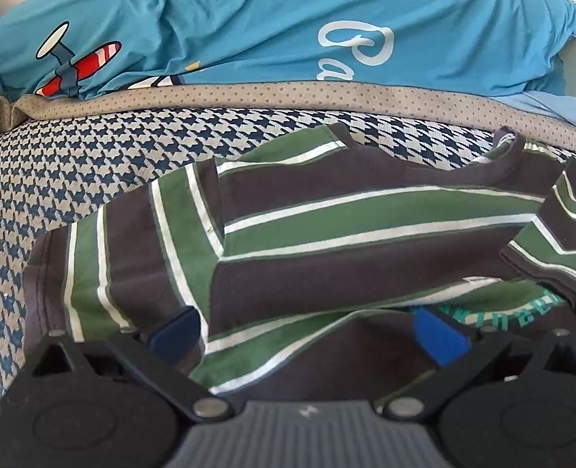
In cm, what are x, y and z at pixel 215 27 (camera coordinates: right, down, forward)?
(-7.9, -21.5, 29.3)

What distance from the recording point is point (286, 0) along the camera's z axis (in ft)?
0.892

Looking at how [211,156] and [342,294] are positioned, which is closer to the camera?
[342,294]

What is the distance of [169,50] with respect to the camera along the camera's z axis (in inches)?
12.24

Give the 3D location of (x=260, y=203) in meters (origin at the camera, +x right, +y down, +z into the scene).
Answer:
(-0.018, -0.020, 0.221)

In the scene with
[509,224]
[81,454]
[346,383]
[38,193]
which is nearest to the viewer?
[81,454]

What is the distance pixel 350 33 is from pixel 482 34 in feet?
0.461

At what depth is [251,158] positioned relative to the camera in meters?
0.247

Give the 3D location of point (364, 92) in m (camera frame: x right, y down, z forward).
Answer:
(0.074, -0.139, 0.298)

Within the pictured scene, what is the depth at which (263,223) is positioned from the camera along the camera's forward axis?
21.1 centimetres

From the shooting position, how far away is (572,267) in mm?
159

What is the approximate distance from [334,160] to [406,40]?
0.552 ft

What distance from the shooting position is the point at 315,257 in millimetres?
188

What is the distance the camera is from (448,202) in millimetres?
206

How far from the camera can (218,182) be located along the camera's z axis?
23.7 centimetres

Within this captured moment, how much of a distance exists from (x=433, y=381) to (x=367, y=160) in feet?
0.636

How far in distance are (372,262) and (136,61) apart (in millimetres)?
340

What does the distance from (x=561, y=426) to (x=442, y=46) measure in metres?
0.343

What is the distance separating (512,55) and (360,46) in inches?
6.71

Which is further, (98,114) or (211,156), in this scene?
(98,114)

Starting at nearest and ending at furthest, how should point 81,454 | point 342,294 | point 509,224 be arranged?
point 81,454 → point 342,294 → point 509,224

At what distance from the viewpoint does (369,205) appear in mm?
211
